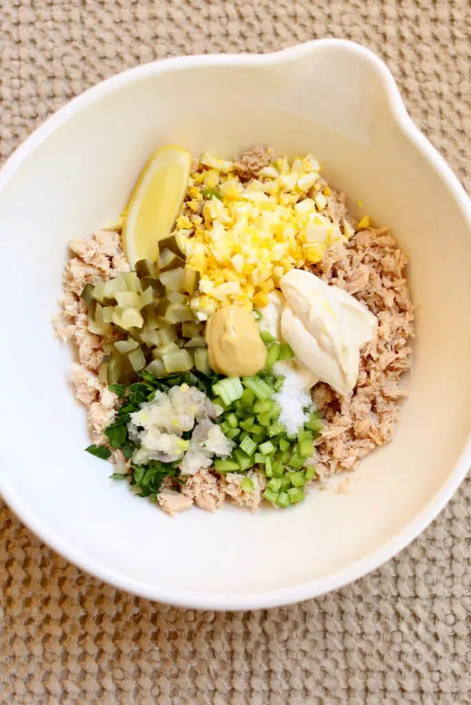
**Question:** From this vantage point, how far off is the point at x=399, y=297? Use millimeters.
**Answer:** approx. 422 millimeters

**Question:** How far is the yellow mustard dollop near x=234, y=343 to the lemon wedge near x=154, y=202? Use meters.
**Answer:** approx. 0.076 meters

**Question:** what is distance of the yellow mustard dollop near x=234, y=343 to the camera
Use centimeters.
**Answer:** approx. 40.0 centimeters

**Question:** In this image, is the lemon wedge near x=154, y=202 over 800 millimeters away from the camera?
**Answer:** no

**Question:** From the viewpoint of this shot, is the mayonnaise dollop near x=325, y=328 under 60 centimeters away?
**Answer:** yes

